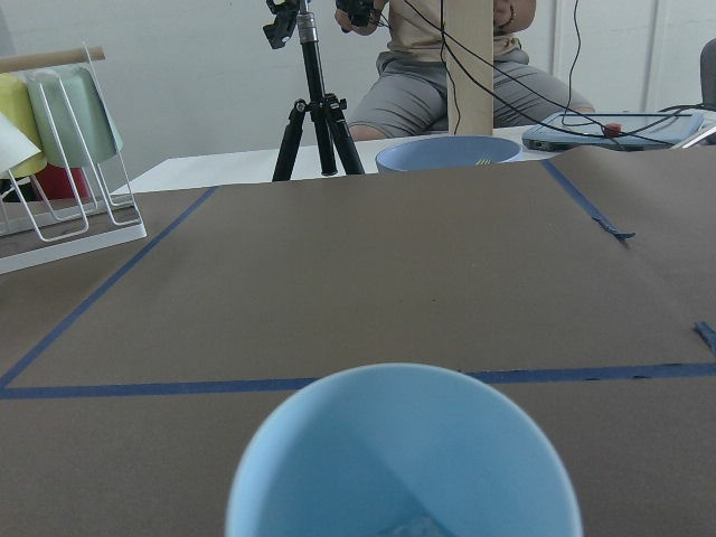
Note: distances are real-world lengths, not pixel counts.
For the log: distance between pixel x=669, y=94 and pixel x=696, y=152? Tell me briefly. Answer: Around 212.8 cm, point to point.
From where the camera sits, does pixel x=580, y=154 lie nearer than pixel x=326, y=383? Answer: Nope
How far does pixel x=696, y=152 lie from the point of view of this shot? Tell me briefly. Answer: Around 57.3 cm.
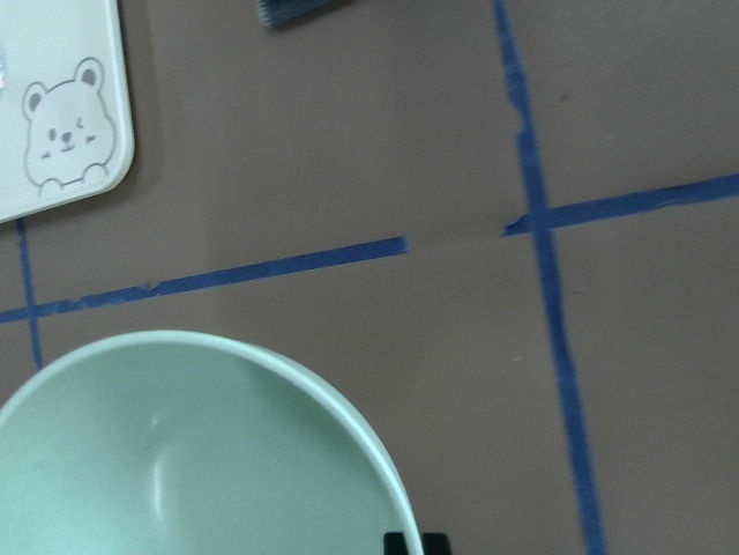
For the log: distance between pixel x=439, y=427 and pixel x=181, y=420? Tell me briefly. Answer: Around 14.6 cm, point to point.
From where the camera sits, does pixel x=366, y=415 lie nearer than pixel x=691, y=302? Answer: Nope
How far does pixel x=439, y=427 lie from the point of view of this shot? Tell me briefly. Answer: Around 29.3 cm.
